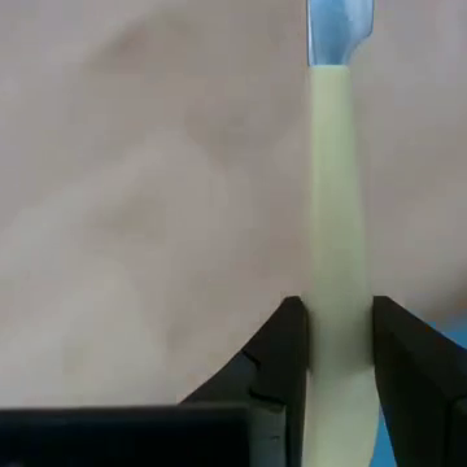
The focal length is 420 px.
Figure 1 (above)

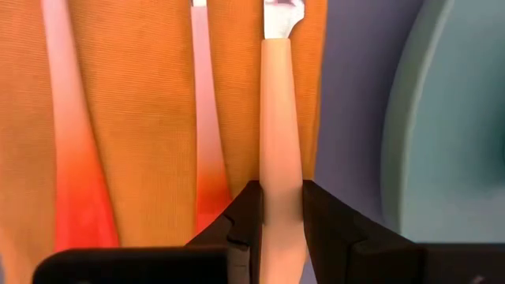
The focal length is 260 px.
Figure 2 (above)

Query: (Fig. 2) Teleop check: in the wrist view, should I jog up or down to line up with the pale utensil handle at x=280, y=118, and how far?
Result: 3.2 centimetres up
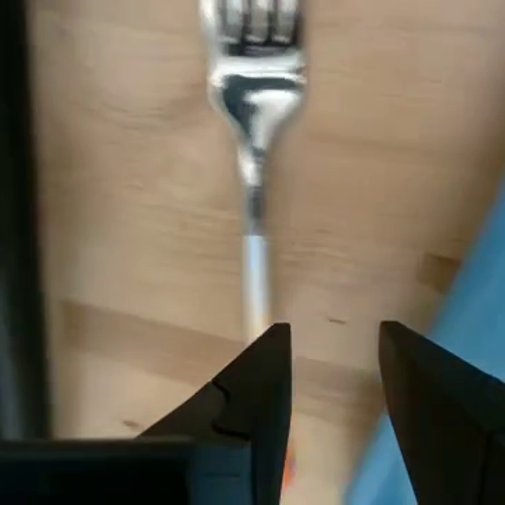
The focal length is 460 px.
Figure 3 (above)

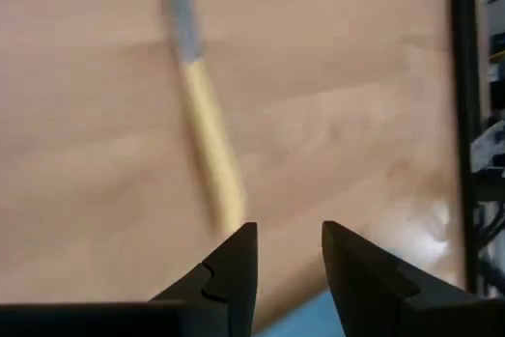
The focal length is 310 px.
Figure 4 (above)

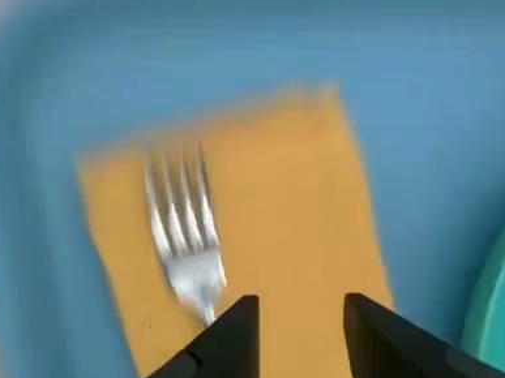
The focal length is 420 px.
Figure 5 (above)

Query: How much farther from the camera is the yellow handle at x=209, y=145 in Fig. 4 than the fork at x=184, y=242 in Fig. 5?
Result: 2.8 centimetres
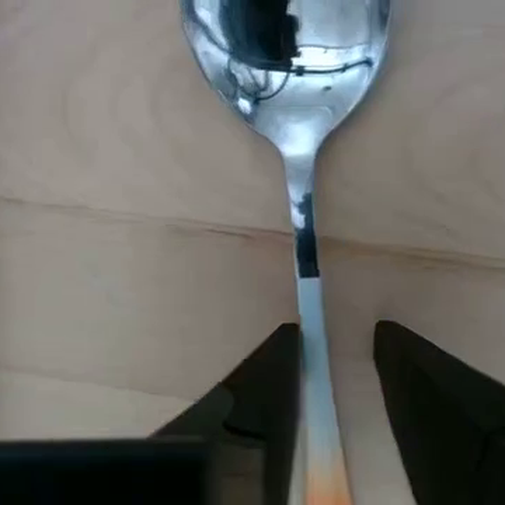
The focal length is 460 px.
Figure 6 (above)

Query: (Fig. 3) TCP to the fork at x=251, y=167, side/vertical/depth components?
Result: 2.1 centimetres to the left / 3.4 centimetres up / 4.2 centimetres forward
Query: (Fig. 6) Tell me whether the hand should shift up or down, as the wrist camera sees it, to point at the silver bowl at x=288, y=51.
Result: up
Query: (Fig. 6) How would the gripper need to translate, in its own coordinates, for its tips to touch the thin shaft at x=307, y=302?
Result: 0.7 centimetres to the left / 1.3 centimetres up / 0.8 centimetres back
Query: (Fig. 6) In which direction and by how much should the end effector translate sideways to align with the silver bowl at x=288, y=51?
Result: 1.1 centimetres to the left
